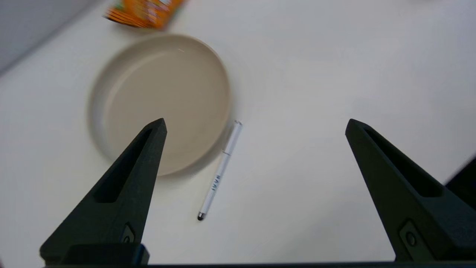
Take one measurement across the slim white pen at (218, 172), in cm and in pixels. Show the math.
True span ≈ 14.0 cm
Edge pixels: (200, 220), (239, 121)
Apparent span = √((239 - 200)² + (220 - 121)²) = 106 px
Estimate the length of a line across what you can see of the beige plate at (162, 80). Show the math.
True span ≈ 20.0 cm
Edge pixels: (96, 82), (227, 121)
Apparent span = √((227 - 96)² + (121 - 82)²) = 137 px
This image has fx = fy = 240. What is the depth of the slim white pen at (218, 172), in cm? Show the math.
Depth = focal length · true span / apparent span = 240 · 14.0 / 106 = 31.7 cm
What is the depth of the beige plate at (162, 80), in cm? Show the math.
Depth = focal length · true span / apparent span = 240 · 20.0 / 137 = 35.0 cm
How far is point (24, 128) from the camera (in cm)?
37.6
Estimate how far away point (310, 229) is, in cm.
29.1
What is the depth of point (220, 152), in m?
0.328
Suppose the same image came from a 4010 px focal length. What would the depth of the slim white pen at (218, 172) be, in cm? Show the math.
Depth = focal length · true span / apparent span = 4010 · 14.0 / 106 = 529.6 cm
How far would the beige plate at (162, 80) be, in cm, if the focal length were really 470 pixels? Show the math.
Depth = focal length · true span / apparent span = 470 · 20.0 / 137 = 68.6 cm
